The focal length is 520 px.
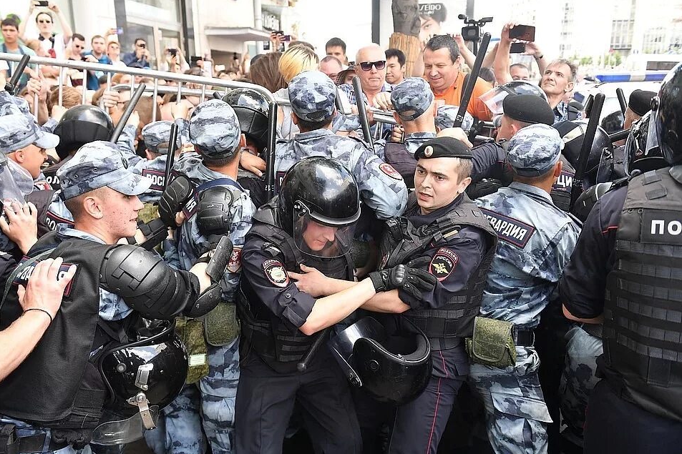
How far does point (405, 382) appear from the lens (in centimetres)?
264

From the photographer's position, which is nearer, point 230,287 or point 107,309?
point 107,309

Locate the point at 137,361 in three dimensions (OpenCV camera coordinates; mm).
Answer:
(-880, 582, 2237)

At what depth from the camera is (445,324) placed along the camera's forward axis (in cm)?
287

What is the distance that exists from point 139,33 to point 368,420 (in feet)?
47.1

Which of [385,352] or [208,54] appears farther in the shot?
[208,54]

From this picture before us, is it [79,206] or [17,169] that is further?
[17,169]

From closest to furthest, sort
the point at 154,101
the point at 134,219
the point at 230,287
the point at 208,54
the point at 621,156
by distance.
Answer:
1. the point at 134,219
2. the point at 230,287
3. the point at 621,156
4. the point at 154,101
5. the point at 208,54

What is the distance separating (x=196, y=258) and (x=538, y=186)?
2066 millimetres

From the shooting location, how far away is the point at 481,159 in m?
3.83

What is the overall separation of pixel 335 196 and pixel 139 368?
114cm

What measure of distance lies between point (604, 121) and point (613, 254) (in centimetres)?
478

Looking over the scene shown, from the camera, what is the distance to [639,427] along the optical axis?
6.71ft

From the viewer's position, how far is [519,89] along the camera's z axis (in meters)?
4.78

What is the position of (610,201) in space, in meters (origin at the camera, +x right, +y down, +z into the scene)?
(1.14, -0.11, 2.19)

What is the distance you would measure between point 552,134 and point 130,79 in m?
4.89

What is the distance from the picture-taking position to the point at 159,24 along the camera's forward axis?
15.9 metres

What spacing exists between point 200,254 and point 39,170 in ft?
6.21

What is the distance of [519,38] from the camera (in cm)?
639

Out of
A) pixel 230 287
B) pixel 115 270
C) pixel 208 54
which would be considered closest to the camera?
pixel 115 270

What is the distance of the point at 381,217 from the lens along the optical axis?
3092 millimetres

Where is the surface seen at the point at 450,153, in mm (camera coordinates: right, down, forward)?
(602, -405, 2839)

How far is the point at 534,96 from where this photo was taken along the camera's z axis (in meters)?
4.09
